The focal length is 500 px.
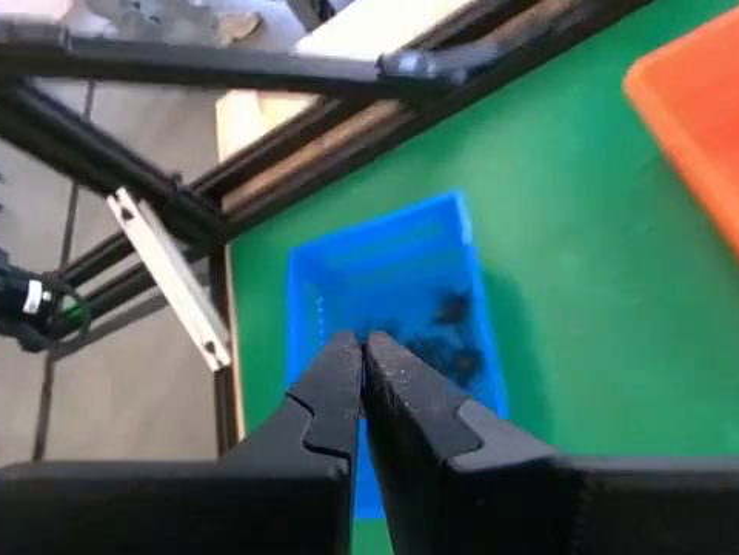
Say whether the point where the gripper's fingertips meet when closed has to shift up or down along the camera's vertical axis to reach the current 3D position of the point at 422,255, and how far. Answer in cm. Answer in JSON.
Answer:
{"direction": "up", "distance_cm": 3.1}

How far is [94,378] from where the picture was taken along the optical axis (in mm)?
1768

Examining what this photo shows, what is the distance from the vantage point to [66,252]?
2228mm

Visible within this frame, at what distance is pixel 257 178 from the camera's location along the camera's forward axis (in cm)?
43.0

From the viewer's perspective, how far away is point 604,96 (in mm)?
312

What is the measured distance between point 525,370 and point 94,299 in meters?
0.41

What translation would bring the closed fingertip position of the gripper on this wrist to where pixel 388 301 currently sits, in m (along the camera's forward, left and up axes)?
(0.213, -0.011, 0.003)

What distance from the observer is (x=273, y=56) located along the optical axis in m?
0.30

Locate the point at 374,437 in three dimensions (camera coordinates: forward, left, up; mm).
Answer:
(92, -1, -29)

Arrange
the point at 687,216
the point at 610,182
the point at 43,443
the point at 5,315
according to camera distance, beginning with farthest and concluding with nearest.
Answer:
the point at 43,443 → the point at 5,315 → the point at 610,182 → the point at 687,216

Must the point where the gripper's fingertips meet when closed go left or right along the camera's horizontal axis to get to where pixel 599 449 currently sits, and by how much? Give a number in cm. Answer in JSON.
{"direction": "right", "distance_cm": 10.7}

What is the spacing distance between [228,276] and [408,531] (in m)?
0.36

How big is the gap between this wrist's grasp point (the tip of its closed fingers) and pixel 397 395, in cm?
3.3

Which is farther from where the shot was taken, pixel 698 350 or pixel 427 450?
pixel 698 350

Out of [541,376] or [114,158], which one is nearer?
[541,376]

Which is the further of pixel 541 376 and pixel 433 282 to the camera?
pixel 433 282

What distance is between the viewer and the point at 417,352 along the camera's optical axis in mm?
302

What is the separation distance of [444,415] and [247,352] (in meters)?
0.32

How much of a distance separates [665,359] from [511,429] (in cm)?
21.6

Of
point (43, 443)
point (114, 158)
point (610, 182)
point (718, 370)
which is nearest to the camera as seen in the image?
point (718, 370)

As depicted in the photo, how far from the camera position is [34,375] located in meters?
1.97

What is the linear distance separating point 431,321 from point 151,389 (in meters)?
1.54

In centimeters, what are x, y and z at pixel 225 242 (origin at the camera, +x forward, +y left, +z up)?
(42.5, 12.5, 3.0)

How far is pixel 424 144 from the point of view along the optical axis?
1.198 ft

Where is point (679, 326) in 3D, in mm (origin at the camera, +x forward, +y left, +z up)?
(249, -146, -23)

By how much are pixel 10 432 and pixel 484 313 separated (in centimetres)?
233.6

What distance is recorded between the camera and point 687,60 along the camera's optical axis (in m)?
0.24
